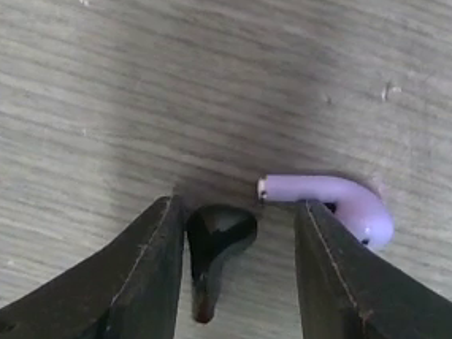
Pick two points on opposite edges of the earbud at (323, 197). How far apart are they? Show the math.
True size ~ 3.2 cm
Edge pixels: (270, 174), (394, 228)
Size in pixels = sqrt((394 - 270)**2 + (228 - 174)**2) = 135 px
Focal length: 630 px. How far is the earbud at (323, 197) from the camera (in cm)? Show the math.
Depth = focal length * true size / size in pixels = 630 * 3.2 / 135 = 14.9 cm
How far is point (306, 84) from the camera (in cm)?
14.4
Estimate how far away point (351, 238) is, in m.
0.113
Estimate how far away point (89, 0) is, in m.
0.138
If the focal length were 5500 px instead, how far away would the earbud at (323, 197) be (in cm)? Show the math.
Depth = focal length * true size / size in pixels = 5500 * 3.2 / 135 = 130.4 cm
